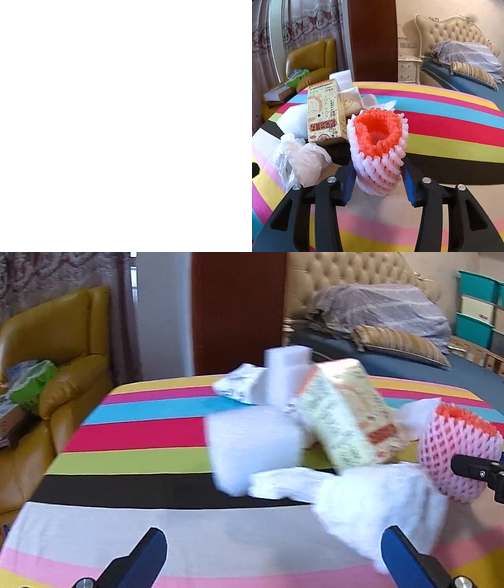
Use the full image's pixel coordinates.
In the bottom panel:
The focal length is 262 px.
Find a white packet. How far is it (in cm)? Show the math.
Pixel: (239, 384)
Opposite edges: (238, 402), (240, 366)
Apparent span = sqrt((240 - 238)**2 + (402 - 366)**2) = 36 px
Physical span ~ 4.8 cm
Depth = focal length * physical span / apparent span = 262 * 4.8 / 36 = 34.9 cm
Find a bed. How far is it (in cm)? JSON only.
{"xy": [380, 319], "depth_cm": 146.2}
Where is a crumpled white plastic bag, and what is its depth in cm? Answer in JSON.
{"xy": [380, 509], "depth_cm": 13.8}
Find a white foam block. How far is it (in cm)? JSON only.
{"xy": [254, 450], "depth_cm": 19.4}
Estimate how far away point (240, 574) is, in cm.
15.7
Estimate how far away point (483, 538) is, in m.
0.171
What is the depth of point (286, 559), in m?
0.167
